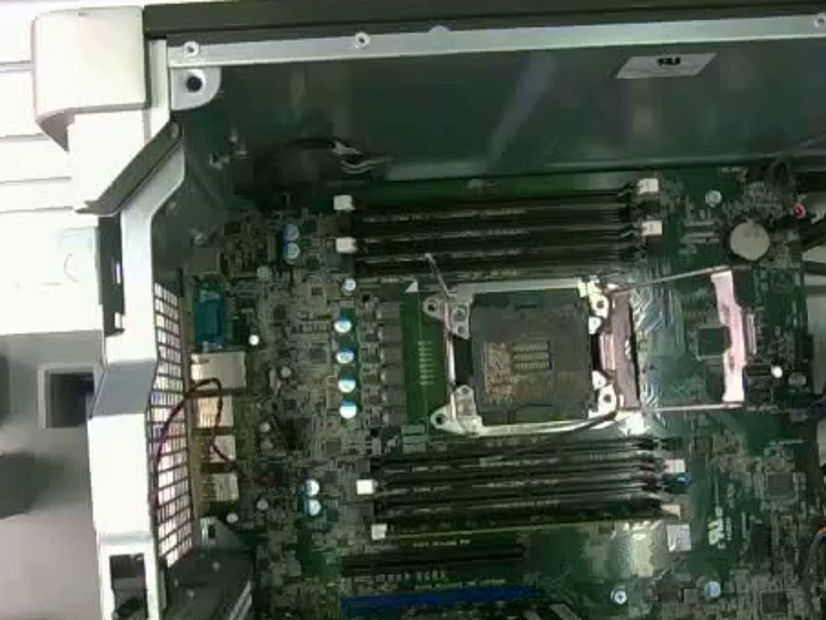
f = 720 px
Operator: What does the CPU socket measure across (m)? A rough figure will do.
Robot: 0.09 m.
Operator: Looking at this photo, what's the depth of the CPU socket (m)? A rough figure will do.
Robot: 0.36 m.
